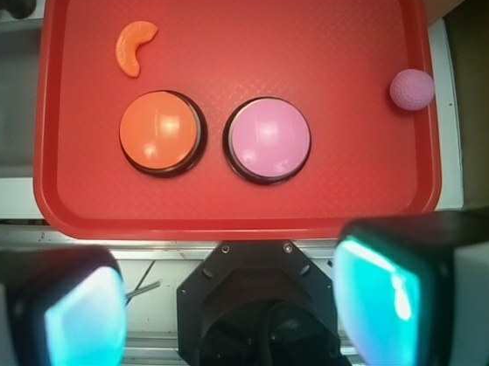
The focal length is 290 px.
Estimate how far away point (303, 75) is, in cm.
31.2
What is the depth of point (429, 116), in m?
0.294
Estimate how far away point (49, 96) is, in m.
0.310
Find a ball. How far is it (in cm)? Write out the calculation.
Pixel: (412, 89)
Opposite edges: (389, 89), (434, 89)
Apparent size = 434 - 389 = 45 px
Physical size ≈ 4.4 cm
Distance = focal length · physical size / apparent size = 290 · 4.4 / 45 = 28.4 cm
